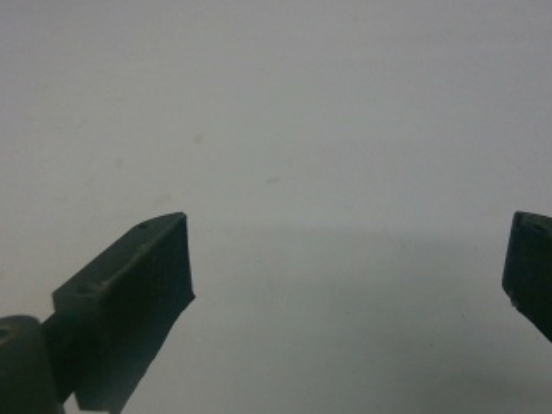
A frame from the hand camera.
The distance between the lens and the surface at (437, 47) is 21.7 cm.
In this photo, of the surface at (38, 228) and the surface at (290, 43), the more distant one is the surface at (290, 43).
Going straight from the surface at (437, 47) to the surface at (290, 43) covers 9.6 cm.
